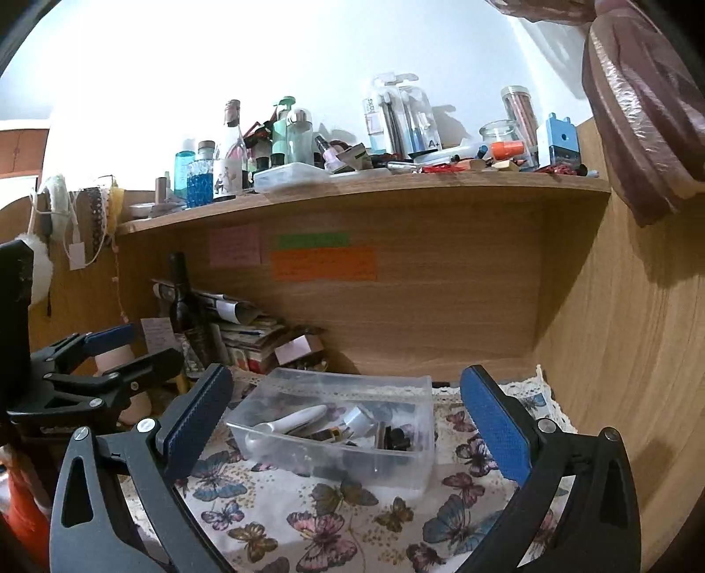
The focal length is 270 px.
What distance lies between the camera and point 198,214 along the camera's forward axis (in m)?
0.316

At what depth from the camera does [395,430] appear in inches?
14.00

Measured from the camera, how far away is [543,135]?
0.834 ft

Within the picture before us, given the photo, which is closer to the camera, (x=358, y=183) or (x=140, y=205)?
(x=358, y=183)

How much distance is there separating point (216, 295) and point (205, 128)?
1.455ft

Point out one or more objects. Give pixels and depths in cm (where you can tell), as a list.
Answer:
- wooden shelf (353, 190): 26.2 cm
- small white bottle (359, 419): 35.5 cm
- wooden wall (617, 353)
- clear plastic bin (414, 463)
- dark wine bottle (181, 291): 41.1 cm
- butterfly-print cloth (353, 520): 22.2 cm

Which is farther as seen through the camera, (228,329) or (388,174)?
(228,329)

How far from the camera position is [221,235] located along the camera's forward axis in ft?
1.845

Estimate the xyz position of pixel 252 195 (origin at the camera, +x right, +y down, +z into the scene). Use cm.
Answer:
(-11.0, -11.4, 29.3)

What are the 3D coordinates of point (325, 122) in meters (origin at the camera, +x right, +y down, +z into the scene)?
(-0.040, -0.338, 0.466)

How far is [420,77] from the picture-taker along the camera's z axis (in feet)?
1.306

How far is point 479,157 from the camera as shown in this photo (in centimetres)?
23.0

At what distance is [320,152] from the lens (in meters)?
0.391

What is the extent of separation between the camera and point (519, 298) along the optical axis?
0.435 m

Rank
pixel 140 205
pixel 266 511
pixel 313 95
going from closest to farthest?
pixel 266 511, pixel 140 205, pixel 313 95

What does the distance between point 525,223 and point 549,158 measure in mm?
170

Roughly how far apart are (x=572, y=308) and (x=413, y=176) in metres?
0.305

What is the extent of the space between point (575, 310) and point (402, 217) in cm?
32.8
